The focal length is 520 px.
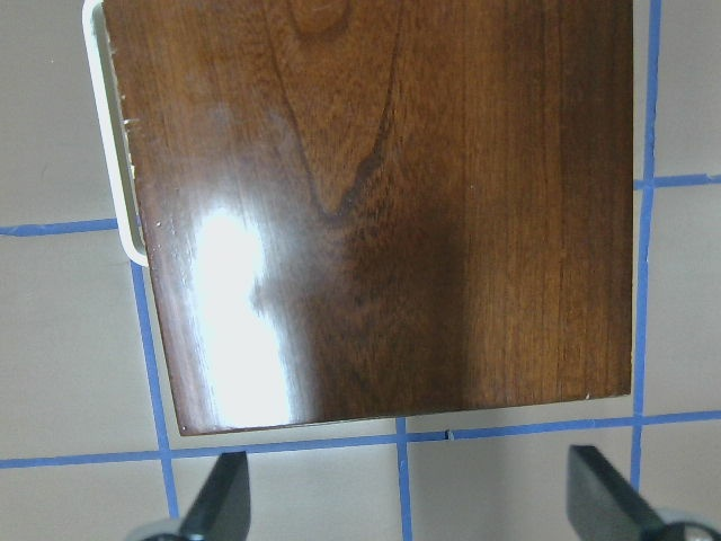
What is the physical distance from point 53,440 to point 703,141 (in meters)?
0.695

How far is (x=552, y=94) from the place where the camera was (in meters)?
0.266

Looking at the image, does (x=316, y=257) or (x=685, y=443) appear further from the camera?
(x=685, y=443)

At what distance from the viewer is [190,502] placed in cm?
54.6

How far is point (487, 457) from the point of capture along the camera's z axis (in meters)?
0.539

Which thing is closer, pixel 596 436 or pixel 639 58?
pixel 639 58

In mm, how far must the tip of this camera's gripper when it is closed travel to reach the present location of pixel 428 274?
138

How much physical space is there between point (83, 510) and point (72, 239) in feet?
0.939

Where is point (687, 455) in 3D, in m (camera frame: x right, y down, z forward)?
(0.339, 0.192, 0.544)

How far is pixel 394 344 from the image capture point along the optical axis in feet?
0.955

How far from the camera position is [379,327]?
0.289m

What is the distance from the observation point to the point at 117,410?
525mm

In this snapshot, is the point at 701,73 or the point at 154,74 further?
the point at 701,73

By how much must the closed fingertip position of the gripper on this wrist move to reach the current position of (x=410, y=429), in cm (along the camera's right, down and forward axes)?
(3.5, 10.3, 37.1)

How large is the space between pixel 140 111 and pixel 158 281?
0.088m

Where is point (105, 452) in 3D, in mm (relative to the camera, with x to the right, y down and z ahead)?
(-264, 184, 533)

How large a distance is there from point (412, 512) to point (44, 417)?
389mm

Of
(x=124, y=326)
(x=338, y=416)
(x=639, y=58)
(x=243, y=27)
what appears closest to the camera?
(x=243, y=27)

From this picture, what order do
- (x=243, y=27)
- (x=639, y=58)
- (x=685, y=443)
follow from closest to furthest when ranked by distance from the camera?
(x=243, y=27) < (x=639, y=58) < (x=685, y=443)

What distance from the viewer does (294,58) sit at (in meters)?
0.261

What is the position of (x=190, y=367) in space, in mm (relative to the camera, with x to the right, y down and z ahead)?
(-96, 53, 290)

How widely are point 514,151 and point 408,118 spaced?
0.058 metres

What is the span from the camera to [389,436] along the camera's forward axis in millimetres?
533

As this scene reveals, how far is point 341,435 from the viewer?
1.745ft

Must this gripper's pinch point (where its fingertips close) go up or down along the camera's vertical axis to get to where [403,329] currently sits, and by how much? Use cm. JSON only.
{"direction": "up", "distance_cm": 2.6}

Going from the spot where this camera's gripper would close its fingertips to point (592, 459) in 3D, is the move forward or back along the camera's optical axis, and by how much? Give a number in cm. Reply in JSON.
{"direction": "back", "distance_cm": 2.6}

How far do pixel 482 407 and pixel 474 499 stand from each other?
301 mm
